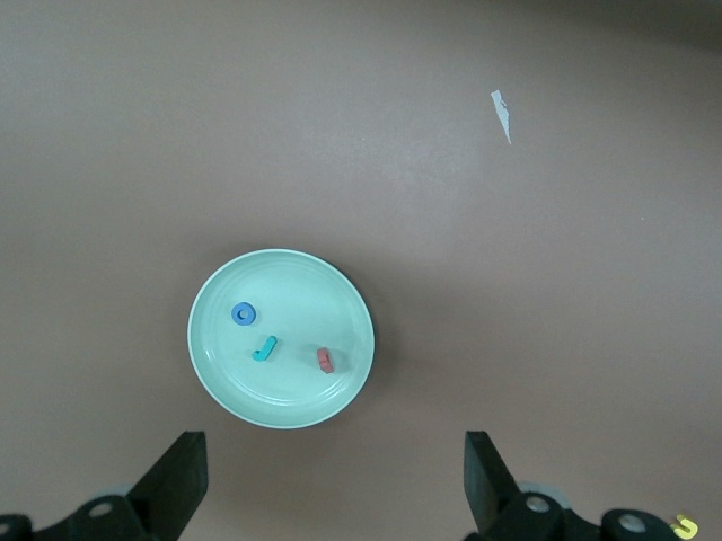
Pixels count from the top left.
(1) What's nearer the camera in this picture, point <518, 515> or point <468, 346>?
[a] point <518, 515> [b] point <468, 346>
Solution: a
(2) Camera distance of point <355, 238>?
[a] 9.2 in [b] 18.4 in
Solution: b
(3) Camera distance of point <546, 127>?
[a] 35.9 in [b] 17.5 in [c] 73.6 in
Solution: b
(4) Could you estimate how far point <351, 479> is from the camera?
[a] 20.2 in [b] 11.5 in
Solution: a
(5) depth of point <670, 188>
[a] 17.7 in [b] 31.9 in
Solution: a
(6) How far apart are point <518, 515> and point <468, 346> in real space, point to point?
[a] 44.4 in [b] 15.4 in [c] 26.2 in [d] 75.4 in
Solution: b
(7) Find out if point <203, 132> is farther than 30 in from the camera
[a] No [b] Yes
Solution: a
